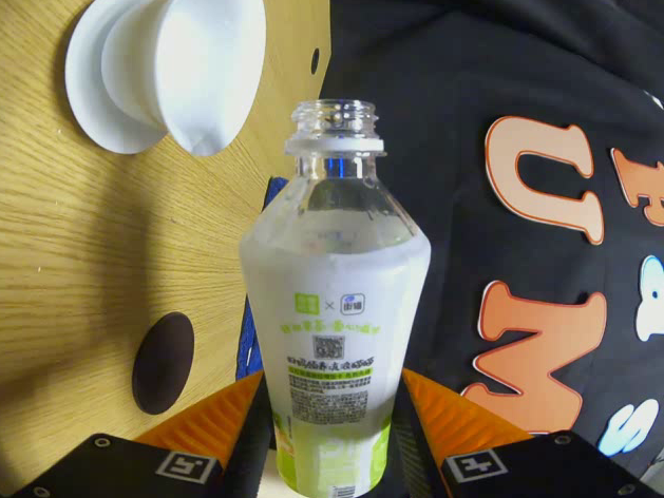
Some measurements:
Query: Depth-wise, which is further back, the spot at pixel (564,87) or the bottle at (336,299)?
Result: The spot at pixel (564,87), by depth.
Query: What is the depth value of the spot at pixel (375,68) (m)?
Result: I'd say 0.660m.
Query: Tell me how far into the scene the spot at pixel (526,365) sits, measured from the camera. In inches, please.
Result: That's 21.0in.
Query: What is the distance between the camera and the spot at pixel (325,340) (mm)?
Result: That's 92mm.
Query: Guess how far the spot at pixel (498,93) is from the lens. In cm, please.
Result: About 64.8cm from the camera.
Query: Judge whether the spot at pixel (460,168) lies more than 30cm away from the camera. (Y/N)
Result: Y
